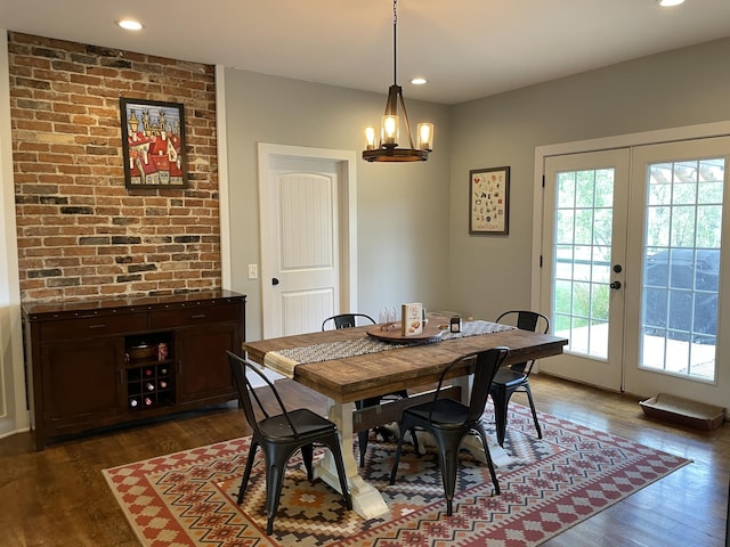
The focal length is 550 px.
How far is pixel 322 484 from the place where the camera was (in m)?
2.94

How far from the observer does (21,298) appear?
3701 millimetres

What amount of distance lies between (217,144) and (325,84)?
119 cm

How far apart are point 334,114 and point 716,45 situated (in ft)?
9.83

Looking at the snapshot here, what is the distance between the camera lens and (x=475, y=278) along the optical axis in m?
5.76

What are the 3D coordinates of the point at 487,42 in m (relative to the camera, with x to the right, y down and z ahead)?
(0.86, -1.63, 3.87)

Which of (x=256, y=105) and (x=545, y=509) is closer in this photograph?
(x=545, y=509)

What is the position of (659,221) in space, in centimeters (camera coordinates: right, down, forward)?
(226, -40, 421)

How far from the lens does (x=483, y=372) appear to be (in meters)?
2.63

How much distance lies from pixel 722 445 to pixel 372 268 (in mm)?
3154

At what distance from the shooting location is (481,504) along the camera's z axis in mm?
2736

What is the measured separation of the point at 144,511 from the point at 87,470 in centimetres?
71

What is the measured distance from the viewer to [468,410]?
2773mm

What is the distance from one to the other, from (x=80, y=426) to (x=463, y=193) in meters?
4.13

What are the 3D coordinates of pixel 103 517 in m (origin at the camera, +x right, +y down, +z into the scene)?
(-1.26, 1.18, 2.65)

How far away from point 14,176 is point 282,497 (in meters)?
2.75

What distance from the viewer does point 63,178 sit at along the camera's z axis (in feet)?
12.5

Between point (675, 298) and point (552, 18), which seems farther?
point (675, 298)

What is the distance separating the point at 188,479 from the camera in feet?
9.93

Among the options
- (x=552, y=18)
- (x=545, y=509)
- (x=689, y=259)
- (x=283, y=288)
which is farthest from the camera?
(x=283, y=288)

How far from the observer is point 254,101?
15.1 feet

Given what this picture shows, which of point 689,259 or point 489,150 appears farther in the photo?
point 489,150

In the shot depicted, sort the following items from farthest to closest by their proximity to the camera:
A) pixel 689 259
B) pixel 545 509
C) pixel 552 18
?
pixel 689 259 > pixel 552 18 > pixel 545 509
